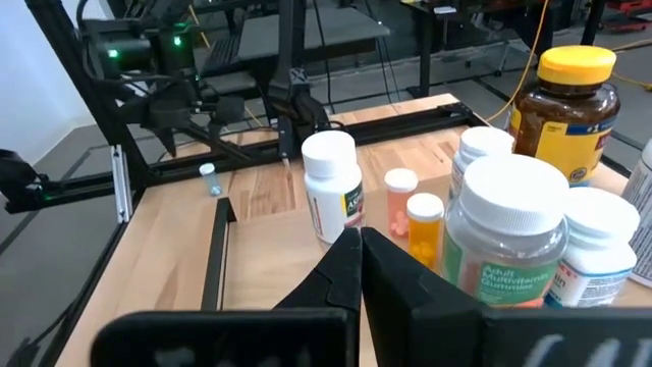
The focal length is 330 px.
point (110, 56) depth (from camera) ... 15.7 in
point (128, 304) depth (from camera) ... 18.2 in
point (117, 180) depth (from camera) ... 25.1 in
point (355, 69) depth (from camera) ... 143.1 in
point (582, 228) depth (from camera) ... 7.2 in
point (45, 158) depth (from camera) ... 115.5 in
